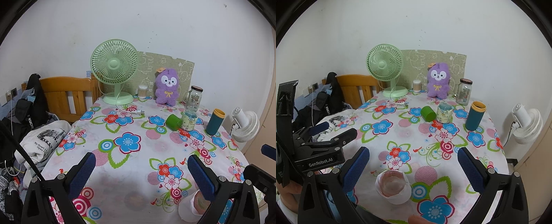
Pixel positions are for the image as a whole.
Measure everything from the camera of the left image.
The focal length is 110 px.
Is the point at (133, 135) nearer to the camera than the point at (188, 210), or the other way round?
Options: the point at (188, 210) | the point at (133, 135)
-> the point at (188, 210)
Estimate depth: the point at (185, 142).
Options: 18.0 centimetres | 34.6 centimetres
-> 34.6 centimetres
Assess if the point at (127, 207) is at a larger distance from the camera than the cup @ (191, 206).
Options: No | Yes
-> Yes
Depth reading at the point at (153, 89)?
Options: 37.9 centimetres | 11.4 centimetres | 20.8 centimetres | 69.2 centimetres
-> 69.2 centimetres
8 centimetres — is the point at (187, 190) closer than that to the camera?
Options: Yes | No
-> No
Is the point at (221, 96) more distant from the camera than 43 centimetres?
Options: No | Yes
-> Yes
